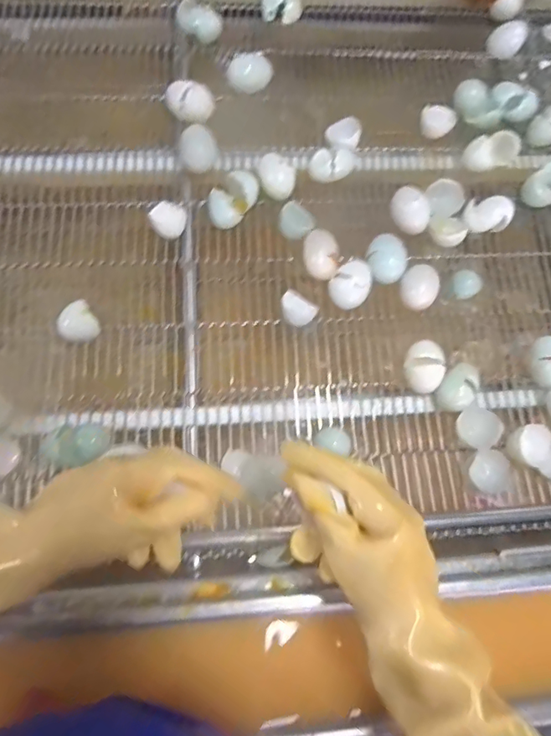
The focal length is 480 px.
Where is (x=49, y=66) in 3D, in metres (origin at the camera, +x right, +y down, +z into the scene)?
(-0.393, -0.525, 0.836)

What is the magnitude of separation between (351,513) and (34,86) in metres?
0.934

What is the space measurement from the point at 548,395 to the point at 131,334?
1.622ft

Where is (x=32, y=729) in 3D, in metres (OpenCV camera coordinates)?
(-0.144, 0.213, 0.283)

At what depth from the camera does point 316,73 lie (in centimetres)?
91.5

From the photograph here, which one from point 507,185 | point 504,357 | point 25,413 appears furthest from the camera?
point 504,357

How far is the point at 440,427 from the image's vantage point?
558 mm

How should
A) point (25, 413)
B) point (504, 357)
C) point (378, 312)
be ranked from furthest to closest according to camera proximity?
point (504, 357) > point (378, 312) > point (25, 413)

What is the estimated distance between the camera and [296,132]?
974mm

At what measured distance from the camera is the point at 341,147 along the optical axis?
0.605 metres

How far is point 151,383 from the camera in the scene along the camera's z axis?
21.47 inches

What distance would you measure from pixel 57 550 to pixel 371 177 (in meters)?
0.575

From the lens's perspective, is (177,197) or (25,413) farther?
(177,197)

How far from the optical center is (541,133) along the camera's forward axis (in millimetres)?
648

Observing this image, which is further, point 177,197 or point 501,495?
point 177,197

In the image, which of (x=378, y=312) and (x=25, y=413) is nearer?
(x=25, y=413)

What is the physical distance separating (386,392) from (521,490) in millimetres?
185

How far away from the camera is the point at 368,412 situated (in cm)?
55.3

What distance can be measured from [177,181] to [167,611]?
50.4 centimetres

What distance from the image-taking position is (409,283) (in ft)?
1.860

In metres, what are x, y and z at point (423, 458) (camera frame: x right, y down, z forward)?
(0.168, 0.103, 0.546)

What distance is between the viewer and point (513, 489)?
1.772ft

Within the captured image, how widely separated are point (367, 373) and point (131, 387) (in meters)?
0.274
